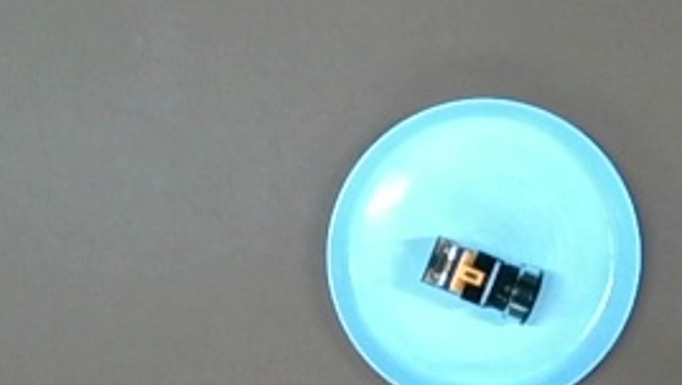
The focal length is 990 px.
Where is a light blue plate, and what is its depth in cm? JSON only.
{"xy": [500, 177], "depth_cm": 59.4}
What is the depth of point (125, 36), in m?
0.602
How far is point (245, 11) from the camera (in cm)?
59.8
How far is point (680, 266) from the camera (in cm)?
59.9
